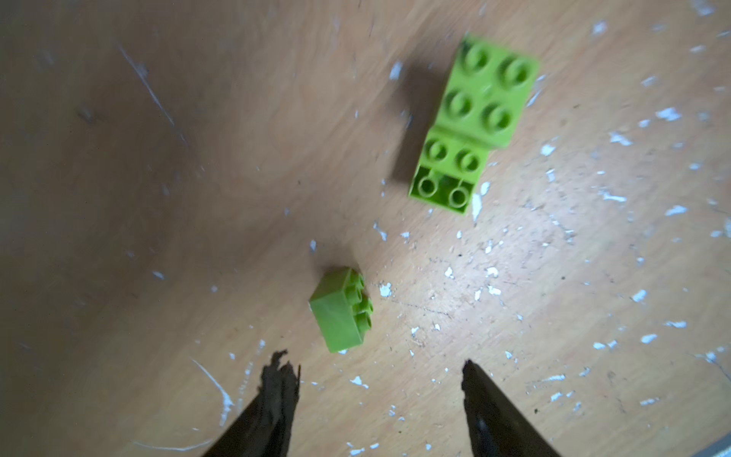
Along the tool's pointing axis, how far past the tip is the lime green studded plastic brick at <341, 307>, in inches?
The lime green studded plastic brick at <341, 307> lies ahead of the gripper tips, along the gripper axis, by 1.7 in.
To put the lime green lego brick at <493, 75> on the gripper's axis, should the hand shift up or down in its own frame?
In the tool frame, pointing straight at the lime green lego brick at <493, 75> requires the gripper to move up.
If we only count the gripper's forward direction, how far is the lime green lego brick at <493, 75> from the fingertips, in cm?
The approach depth from the fingertips to the lime green lego brick at <493, 75> is about 5.6 cm.
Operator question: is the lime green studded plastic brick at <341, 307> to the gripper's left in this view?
yes
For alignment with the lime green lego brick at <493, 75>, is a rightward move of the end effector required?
yes
